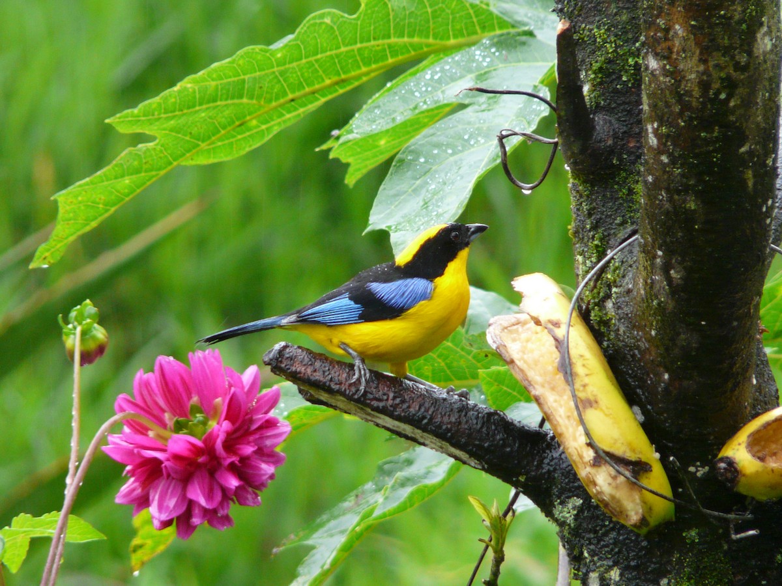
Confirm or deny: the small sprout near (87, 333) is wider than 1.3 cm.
Yep.
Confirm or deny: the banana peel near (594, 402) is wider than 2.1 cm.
Yep.
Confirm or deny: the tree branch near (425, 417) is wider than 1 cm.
Yep.
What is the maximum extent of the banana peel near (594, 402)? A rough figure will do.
Approx. 14 cm.
